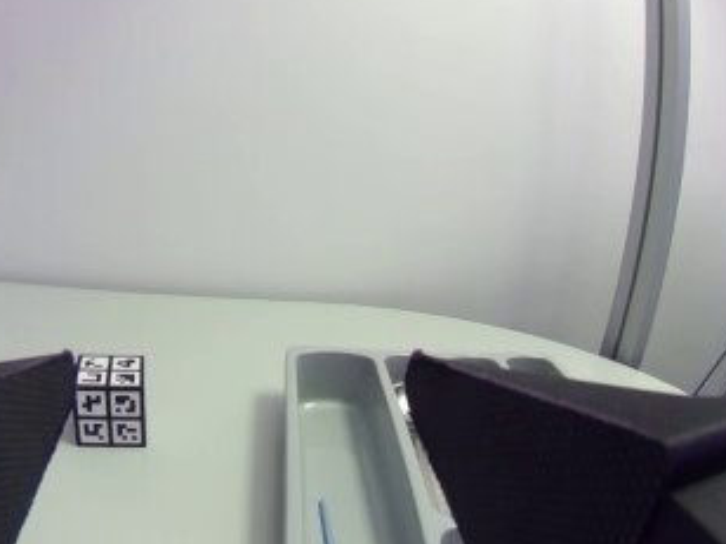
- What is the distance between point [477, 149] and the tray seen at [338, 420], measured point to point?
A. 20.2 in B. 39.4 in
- A
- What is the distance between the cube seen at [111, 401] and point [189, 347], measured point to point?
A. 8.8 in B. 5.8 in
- A
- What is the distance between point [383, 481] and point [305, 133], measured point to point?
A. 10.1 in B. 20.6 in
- B
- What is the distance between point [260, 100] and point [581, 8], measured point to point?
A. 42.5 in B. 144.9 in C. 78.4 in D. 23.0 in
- D
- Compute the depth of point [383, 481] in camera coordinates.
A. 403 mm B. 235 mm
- A
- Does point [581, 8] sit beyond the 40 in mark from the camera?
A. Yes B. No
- B
